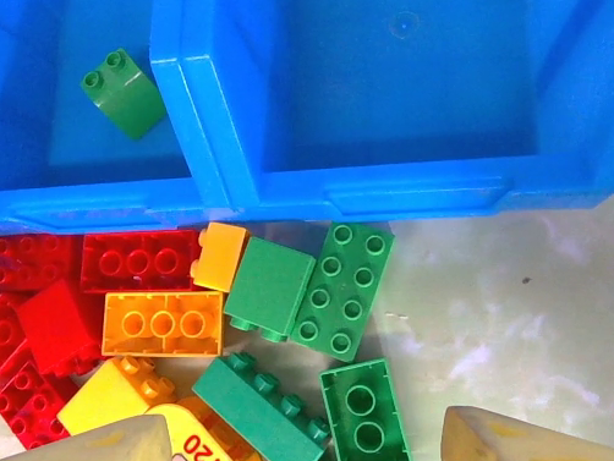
the small green brick near (273,274) breadth - 1.3 inches
the small green brick near (273,274) vs the green lego near (118,87) closest - the small green brick
